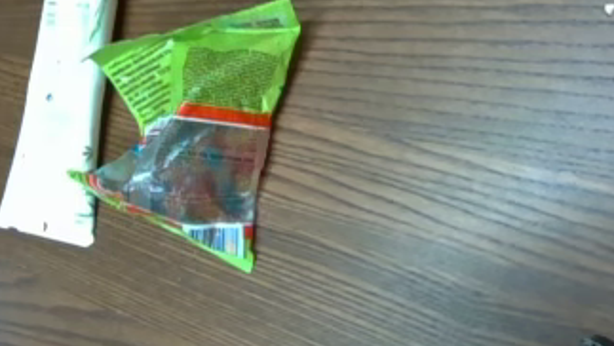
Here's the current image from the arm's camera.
From the viewpoint of this photo, the surface at x=478, y=215 is 34.8 cm away.
The image puts the surface at x=284, y=35 at a depth of 36.8 cm.
The 3D distance between the surface at x=478, y=215 and the surface at x=76, y=299 comes to 29.3 cm.
Weighing the surface at x=63, y=198 against the surface at x=483, y=19 for camera distance, the nearer is the surface at x=483, y=19.
The camera sees the surface at x=326, y=162 at a depth of 38.4 cm.
The surface at x=76, y=299 sits 45.2 cm from the camera.
The direct distance between the surface at x=284, y=35 and the surface at x=326, y=162 works out to 8.2 cm.
